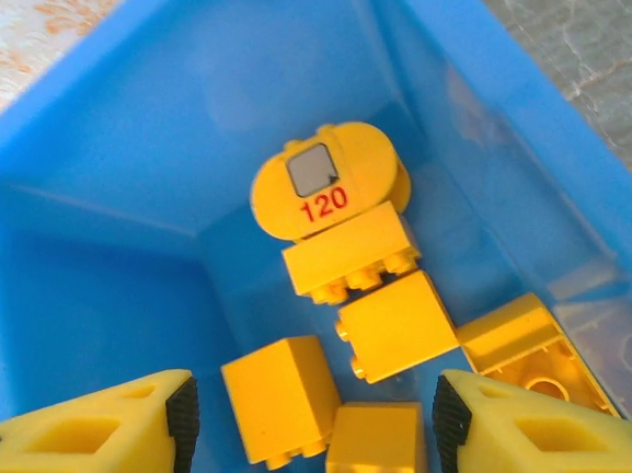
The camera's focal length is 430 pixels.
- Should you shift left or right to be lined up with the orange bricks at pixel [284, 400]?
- left
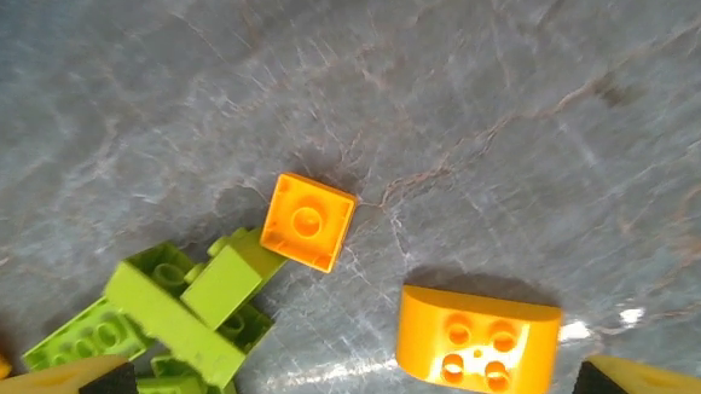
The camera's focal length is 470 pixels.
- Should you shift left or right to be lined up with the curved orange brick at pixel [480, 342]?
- right
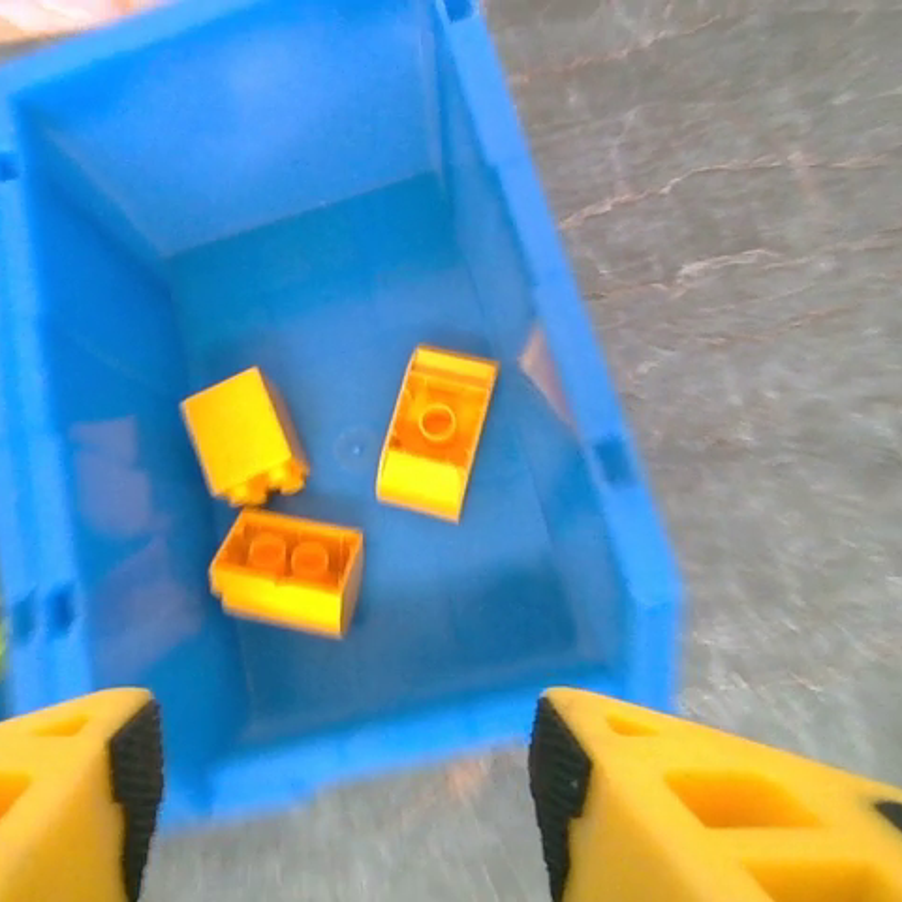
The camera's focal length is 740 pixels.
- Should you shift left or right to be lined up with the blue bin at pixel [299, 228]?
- left
